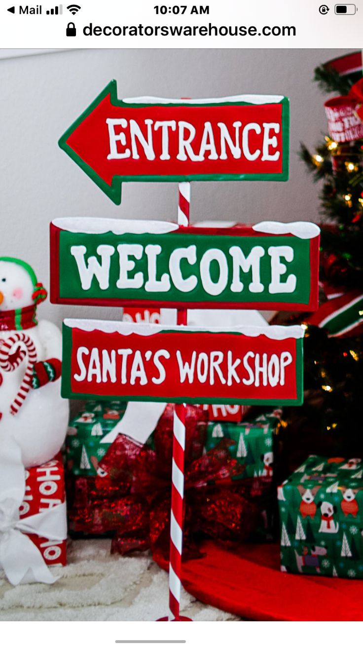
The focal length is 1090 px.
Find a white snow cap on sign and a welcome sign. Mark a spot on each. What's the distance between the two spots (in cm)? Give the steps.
White snow cap on sign: at (160, 328), depth: about 192.3 cm
Welcome sign: at (184, 264), depth: about 190.5 cm
Gap in the image plane: about 11.9 cm
Depth gap = 192.3 - 190.5 = 1.8 cm
Distance = sqrt(gap in the image plane^2 + depth gap^2) = sqrt(11.9^2 + 1.8^2) = 12.0 cm
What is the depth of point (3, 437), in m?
2.608
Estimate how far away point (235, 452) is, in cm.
270.6
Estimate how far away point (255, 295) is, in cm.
189.8
